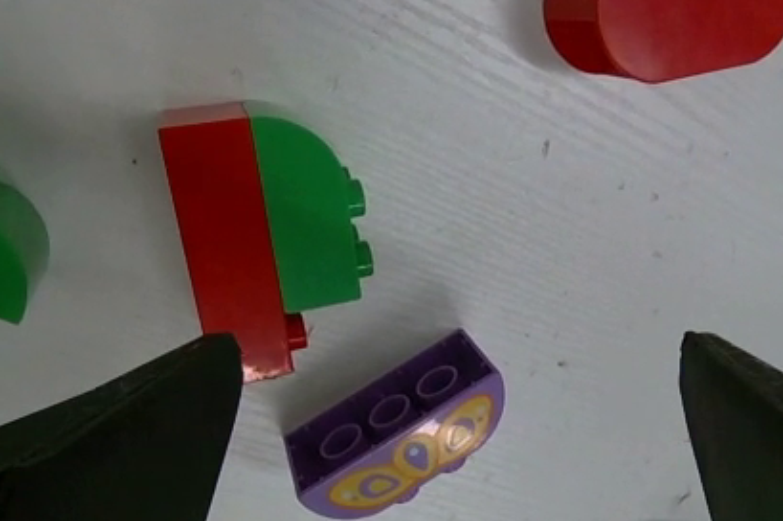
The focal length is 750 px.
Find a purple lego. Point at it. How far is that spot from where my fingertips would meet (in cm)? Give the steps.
Where the fingertips would meet: at (454, 348), depth ≈ 14.9 cm
Purple lego: at (412, 428), depth ≈ 20.2 cm
Forward = object depth - fingertip depth = 20.2 - 14.9 = 5.3 cm
Right of the fingertips ≈ -1.3 cm
Down from the fingertips ≈ 2.7 cm
Straight-line distance = √(forward² + right² + down²) = √(5.3² + (-1.3)² + 2.7²) = 6.1 cm
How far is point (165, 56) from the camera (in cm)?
18.1
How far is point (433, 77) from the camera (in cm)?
20.7
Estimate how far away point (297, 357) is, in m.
0.218
